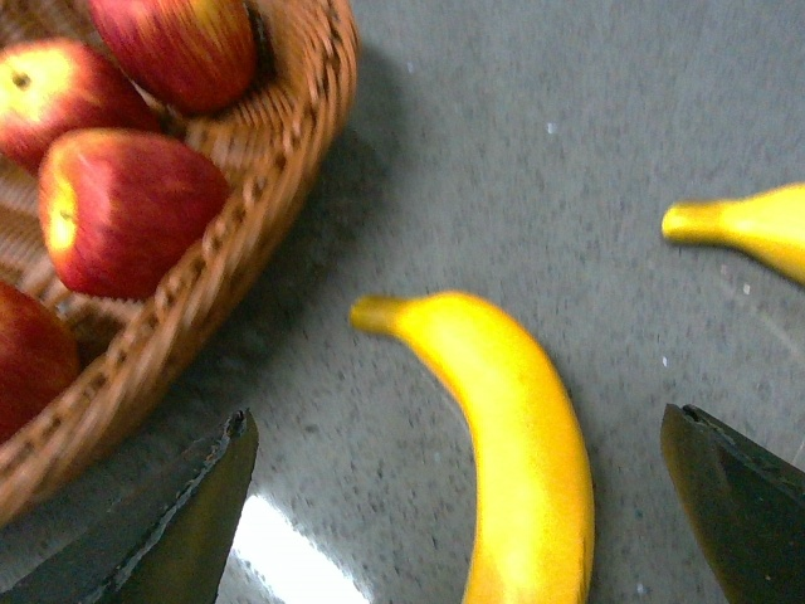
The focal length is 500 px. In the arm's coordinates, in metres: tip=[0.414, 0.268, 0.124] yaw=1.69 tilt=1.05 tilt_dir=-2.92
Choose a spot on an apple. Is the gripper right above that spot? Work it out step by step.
Apple: at (189, 50)
Going straight down, the gripper lands at: (466, 498)
Gap right in the picture ≈ -0.115 m
Gap up in the picture ≈ 0.188 m
Picture right, in the arm's axes = (cos(yaw), sin(yaw)) = (cos(1.69), sin(1.69)) = (-0.119, 0.993)
Picture up, in the arm's axes = (-sin(yaw), cos(yaw)) = (-0.993, -0.119)
Move = gap right * picture right + gap up * picture up = -0.115 * (-0.119, 0.993) + 0.188 * (-0.993, -0.119) = (-0.173, -0.137) m
Goal = tip + move = (0.414, 0.268) + (-0.173, -0.137) = (0.241, 0.131) m
Distance to move = sqrt((-0.173)^2 + (-0.137)^2) = 0.221 m
Lined up (within 0.02 m)? 0.221 >= 0.02, so no
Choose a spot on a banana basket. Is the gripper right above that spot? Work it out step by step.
Banana basket: at (303, 97)
Going straight down, the gripper lands at: (466, 498)
Gap right in the picture ≈ -0.051 m
Gap up in the picture ≈ 0.134 m
Picture right, in the arm's axes = (cos(yaw), sin(yaw)) = (cos(1.69), sin(1.69)) = (-0.119, 0.993)
Picture up, in the arm's axes = (-sin(yaw), cos(yaw)) = (-0.993, -0.119)
Move = gap right * picture right + gap up * picture up = -0.051 * (-0.119, 0.993) + 0.134 * (-0.993, -0.119) = (-0.127, -0.067) m
Goal = tip + move = (0.414, 0.268) + (-0.127, -0.067) = (0.287, 0.201) m
Distance to move = sqrt((-0.127)^2 + (-0.067)^2) = 0.144 m
Lined up (within 0.02 m)? 0.144 >= 0.02, so no
